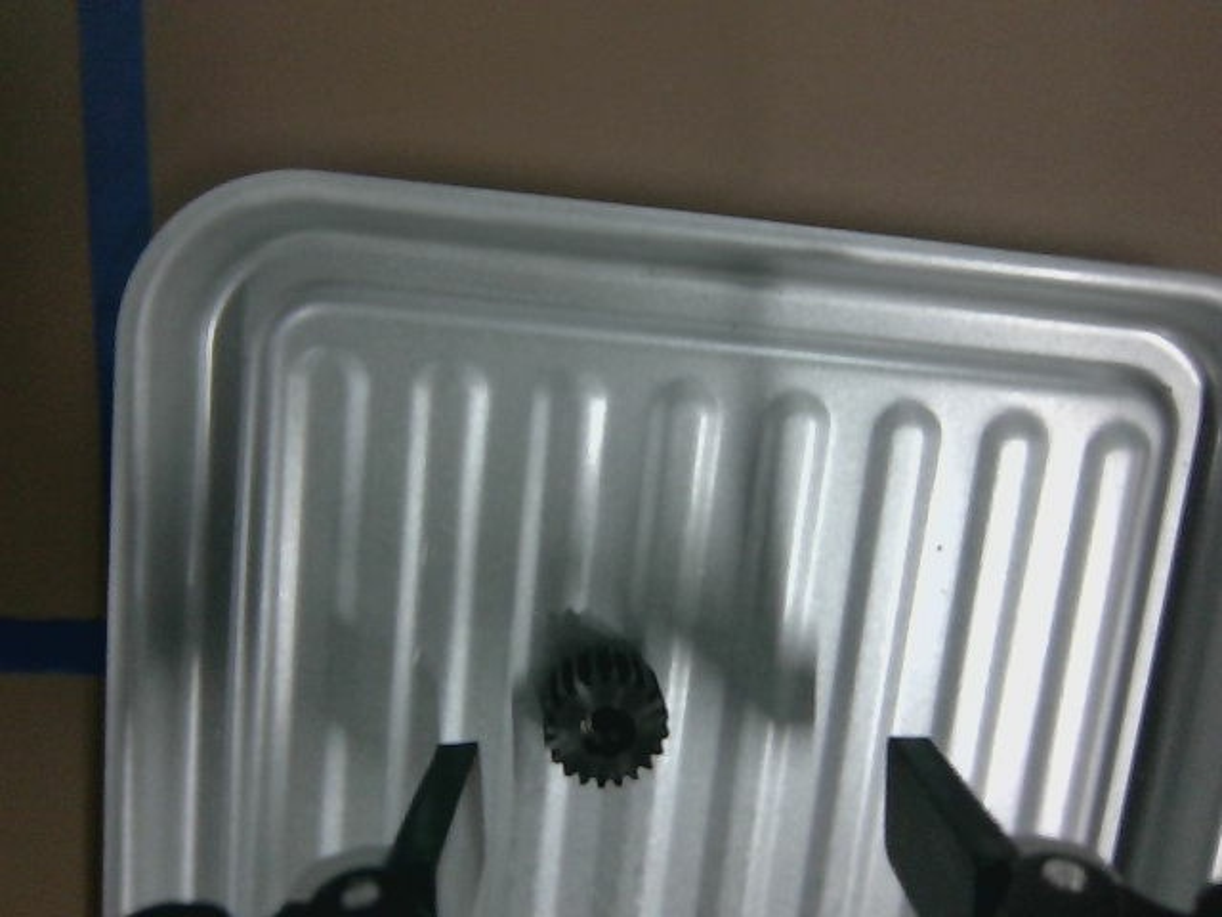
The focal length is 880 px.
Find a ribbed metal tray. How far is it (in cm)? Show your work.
Location: (287, 476)
Opposite edges: (112, 541), (1171, 573)
Size in pixels = sqrt((1171 - 112)^2 + (573 - 541)^2) = 1059 px
Actual size: about 18.8 cm
Depth = focal length * actual size / size in pixels = 880 * 18.8 / 1059 = 15.6 cm
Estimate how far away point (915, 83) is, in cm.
15.1
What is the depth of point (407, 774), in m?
0.159
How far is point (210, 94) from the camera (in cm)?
14.2
